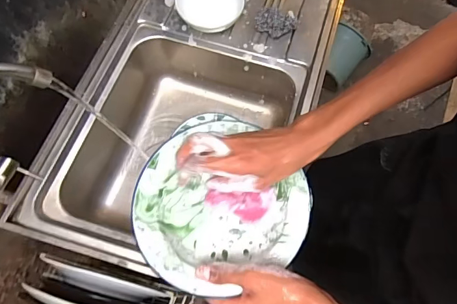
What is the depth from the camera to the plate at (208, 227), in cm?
48.7
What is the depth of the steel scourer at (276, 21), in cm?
86.4
